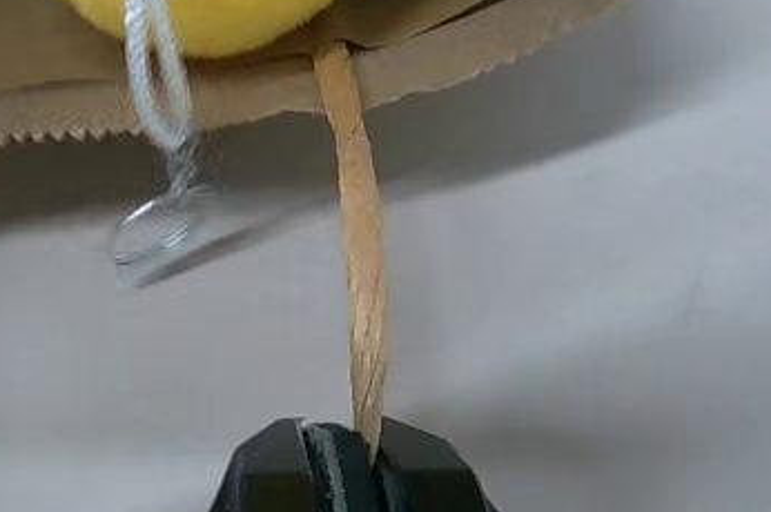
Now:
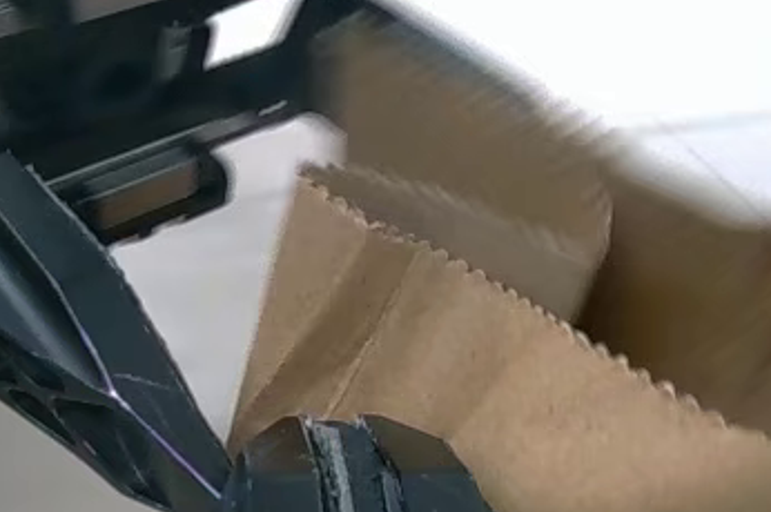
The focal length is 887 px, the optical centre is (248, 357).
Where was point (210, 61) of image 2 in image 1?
out of view
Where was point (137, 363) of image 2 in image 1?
out of view
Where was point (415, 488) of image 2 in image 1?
on the gripper
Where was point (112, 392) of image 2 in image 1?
out of view
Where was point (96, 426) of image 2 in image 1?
out of view
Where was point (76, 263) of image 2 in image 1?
out of view
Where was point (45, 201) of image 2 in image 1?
out of view
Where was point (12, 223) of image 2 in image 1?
out of view
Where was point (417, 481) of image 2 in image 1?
on the gripper
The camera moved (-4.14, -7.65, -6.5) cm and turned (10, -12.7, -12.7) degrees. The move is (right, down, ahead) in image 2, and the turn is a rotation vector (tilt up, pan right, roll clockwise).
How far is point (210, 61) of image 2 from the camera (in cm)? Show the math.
Match in image 1: out of view, so can't triangulate
Depth by eye ≈ 15.5 cm
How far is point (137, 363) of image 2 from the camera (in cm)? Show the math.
Match in image 1: out of view, so can't triangulate
Depth by eye ≈ 10.3 cm
